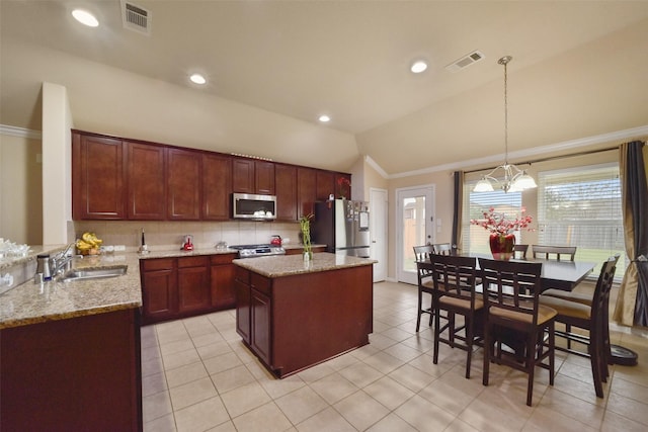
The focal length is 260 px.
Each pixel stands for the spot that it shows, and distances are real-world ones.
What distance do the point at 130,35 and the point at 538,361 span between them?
4.22 metres

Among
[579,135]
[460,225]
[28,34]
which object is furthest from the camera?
[460,225]

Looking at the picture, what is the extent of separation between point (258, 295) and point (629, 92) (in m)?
4.28

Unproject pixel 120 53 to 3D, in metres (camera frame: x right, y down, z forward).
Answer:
(-1.94, -1.56, 2.51)

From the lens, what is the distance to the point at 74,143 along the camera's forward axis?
10.2 feet

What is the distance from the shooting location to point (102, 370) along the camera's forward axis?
1.22 metres

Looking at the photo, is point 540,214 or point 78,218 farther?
point 540,214

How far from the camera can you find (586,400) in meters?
1.90

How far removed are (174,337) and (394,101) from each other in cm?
397

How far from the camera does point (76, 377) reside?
1.18 meters

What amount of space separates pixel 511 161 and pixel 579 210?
108cm

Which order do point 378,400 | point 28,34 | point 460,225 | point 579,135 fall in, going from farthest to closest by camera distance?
point 460,225
point 579,135
point 28,34
point 378,400

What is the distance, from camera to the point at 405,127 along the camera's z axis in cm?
426

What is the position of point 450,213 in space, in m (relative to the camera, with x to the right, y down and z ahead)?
(2.25, -0.04, 4.70)

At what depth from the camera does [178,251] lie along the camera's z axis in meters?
3.79

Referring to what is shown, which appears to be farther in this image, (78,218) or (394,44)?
(78,218)

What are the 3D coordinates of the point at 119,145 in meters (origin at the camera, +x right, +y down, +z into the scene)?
(-2.63, -0.91, 3.38)

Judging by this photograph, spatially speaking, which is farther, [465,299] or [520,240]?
[520,240]

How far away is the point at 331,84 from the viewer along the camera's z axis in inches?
121

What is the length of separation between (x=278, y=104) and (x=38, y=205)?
130 inches

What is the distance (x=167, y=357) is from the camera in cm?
254

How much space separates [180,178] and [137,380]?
3.04m

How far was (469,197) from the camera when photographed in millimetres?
4555
